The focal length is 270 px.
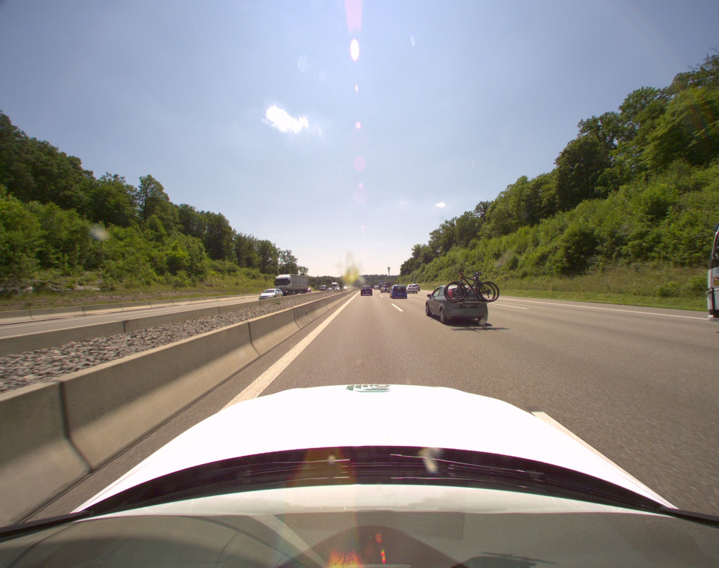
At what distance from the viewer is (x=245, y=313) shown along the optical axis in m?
9.48

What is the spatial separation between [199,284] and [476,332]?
5474 cm

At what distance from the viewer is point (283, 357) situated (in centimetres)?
573

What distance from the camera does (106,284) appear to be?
3215 cm

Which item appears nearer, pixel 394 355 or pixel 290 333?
pixel 394 355

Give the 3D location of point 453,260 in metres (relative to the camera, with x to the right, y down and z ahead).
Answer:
(24.47, -5.84, 73.53)

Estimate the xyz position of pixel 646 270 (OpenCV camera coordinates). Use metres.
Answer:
(21.77, -0.90, 20.77)

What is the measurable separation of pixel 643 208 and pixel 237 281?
71543 mm

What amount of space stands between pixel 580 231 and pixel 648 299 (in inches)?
483

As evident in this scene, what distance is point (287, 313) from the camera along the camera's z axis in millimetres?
8491

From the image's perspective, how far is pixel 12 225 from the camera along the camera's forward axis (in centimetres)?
2676

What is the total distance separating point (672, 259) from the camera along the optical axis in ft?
64.6

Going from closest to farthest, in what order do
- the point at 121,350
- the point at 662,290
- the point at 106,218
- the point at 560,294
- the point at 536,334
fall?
1. the point at 121,350
2. the point at 536,334
3. the point at 662,290
4. the point at 560,294
5. the point at 106,218

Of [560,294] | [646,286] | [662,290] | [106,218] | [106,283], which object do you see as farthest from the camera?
[106,218]

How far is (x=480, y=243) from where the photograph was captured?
228 feet

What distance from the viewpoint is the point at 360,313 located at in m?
14.3

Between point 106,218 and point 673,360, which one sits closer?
point 673,360

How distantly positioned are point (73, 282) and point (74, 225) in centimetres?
825

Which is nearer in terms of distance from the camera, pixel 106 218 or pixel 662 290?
pixel 662 290

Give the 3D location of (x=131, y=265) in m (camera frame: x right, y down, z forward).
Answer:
(-33.58, -2.38, 38.78)

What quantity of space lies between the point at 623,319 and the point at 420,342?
358 inches

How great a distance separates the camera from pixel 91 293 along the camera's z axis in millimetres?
29847

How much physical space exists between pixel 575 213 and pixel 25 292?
210 ft
